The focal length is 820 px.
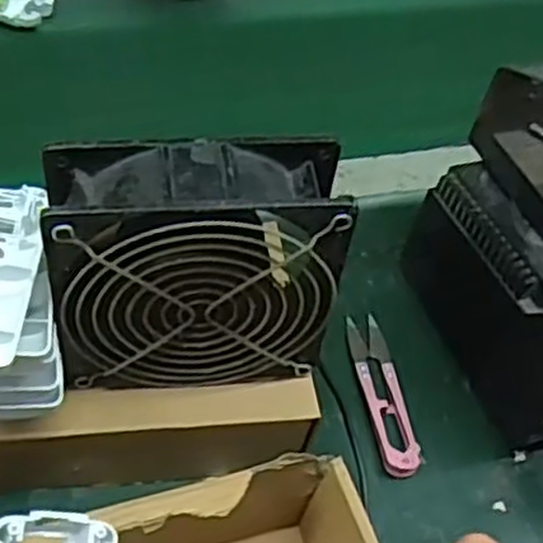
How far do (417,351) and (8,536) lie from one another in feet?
0.99

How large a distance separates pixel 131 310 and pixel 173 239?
44mm

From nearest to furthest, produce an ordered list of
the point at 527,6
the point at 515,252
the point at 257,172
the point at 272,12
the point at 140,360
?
1. the point at 257,172
2. the point at 140,360
3. the point at 515,252
4. the point at 272,12
5. the point at 527,6

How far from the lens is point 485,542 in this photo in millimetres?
228

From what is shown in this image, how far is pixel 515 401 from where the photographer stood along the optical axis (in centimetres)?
46.0

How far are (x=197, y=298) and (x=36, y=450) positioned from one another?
0.368 feet

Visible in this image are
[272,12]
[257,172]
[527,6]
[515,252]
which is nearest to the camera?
[257,172]

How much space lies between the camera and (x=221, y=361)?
1.231 feet

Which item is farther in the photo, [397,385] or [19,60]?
[19,60]

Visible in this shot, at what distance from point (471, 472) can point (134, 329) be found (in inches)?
8.21

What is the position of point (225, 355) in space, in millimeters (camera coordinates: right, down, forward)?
(-21, 38, 372)

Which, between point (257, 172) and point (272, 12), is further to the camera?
point (272, 12)

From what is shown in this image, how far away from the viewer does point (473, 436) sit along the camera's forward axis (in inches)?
17.99

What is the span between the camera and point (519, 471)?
450 mm

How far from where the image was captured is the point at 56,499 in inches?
15.68

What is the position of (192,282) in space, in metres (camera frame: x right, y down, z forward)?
(-0.032, 0.005, 0.331)

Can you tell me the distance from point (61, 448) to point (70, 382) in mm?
32

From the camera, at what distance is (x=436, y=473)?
43.8 centimetres

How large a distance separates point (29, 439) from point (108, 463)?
1.64 inches

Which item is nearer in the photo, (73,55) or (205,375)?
(205,375)

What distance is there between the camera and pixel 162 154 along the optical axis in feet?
1.04

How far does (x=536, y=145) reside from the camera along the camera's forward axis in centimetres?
48.8

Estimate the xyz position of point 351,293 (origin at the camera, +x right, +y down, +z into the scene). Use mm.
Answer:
(49, 14, 508)
